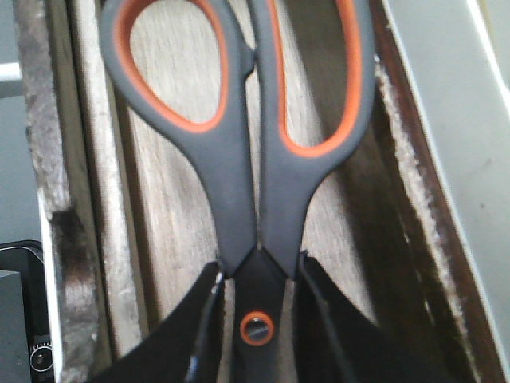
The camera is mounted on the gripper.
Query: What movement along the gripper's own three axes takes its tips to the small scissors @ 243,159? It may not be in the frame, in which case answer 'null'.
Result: 0.2 inches left, 1.7 inches up and 0.2 inches back to reach the small scissors @ 243,159.
